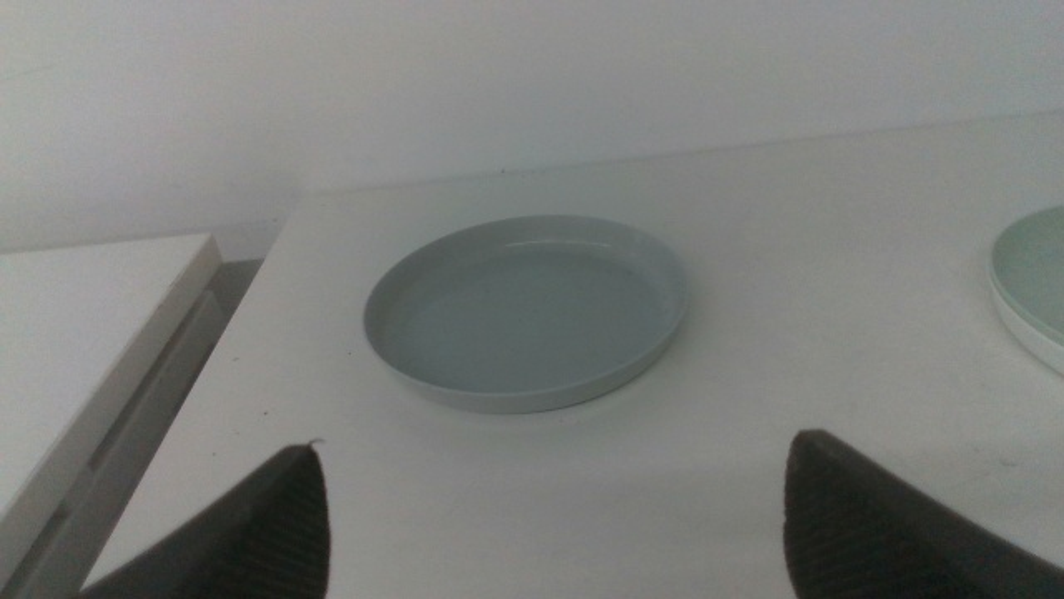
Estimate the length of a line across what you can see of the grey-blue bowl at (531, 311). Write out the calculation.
Real size ≈ 17.9 cm
Opposite edges: (369, 341), (688, 288)
Size in the image = √((688 - 369)² + (341 - 288)²) = 323 px
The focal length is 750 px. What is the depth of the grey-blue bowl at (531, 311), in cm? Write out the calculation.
Distance = focal length × real size / size in the image = 750 × 17.9 / 323 = 41.6 cm
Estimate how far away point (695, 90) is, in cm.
57.5
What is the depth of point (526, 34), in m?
0.550
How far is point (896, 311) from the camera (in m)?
0.401
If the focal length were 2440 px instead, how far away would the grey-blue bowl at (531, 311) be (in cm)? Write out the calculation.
Distance = focal length × real size / size in the image = 2440 × 17.9 / 323 = 135.2 cm
